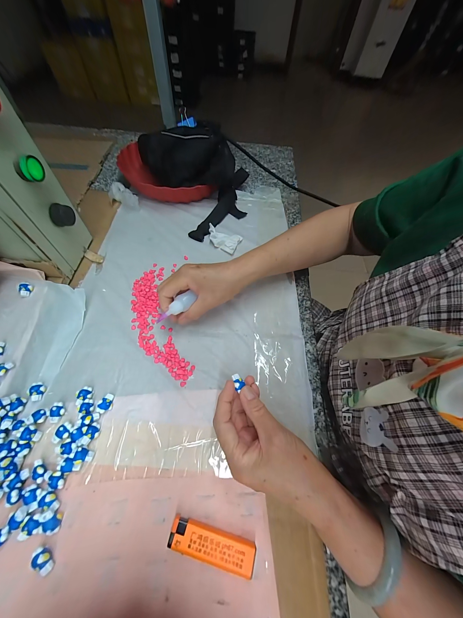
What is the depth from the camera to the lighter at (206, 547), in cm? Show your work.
Opposite edges: (170, 530), (254, 562)
Real size parallel to the image plane ≈ 8.4 cm
Apparent size = √((254 − 170)² + (562 − 530)²) = 90 px
Focal length ≈ 220 px
Depth = focal length × real size ÷ apparent size = 220 × 8.4 ÷ 90 = 20.5 cm
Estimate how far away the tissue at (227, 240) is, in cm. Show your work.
Opposite edges: (209, 226), (242, 240)
Real size parallel to the image plane ≈ 6.7 cm
Apparent size = √((242 − 209)² + (240 − 226)²) = 36 px
Depth = focal length × real size ÷ apparent size = 220 × 6.7 ÷ 36 = 40.9 cm
